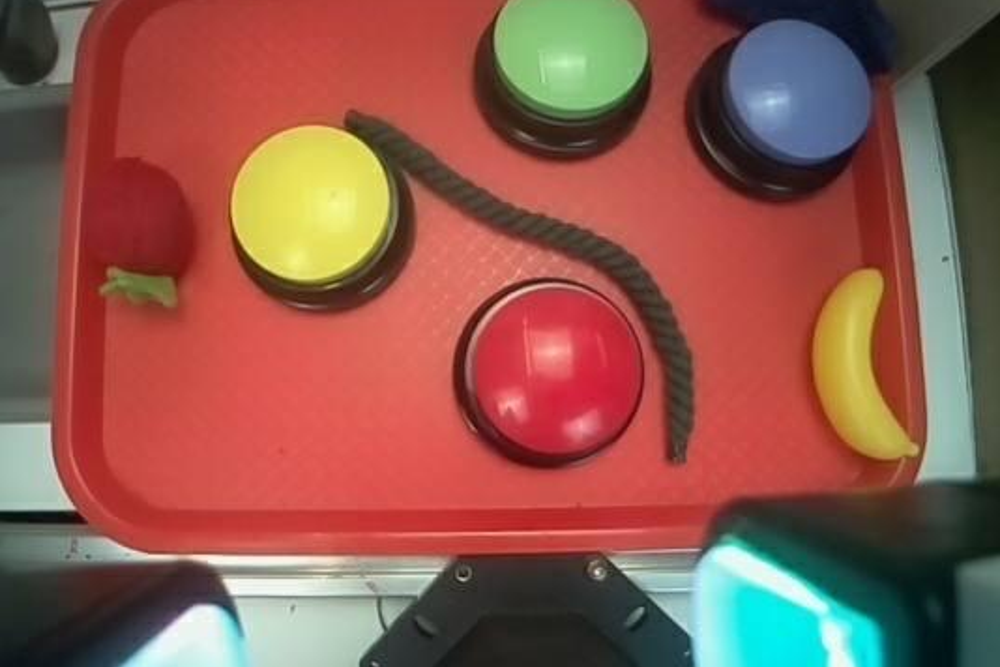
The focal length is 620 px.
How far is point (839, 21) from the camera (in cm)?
28.3
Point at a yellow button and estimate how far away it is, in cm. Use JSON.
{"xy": [315, 207], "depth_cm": 25.5}
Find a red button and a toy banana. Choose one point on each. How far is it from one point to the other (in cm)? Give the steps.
Red button: pixel (549, 370), depth ≈ 25.0 cm
Toy banana: pixel (862, 370), depth ≈ 26.3 cm
Offset in the image plane ≈ 13.9 cm
Depth offset = 26.3 - 25.0 = 1.3 cm
Distance = sqrt(offset in the image plane^2 + depth offset^2) = sqrt(13.9^2 + 1.3^2) = 14.0 cm
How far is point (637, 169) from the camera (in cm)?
29.3
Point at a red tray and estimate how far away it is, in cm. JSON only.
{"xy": [285, 461], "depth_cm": 28.0}
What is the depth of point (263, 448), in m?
0.280
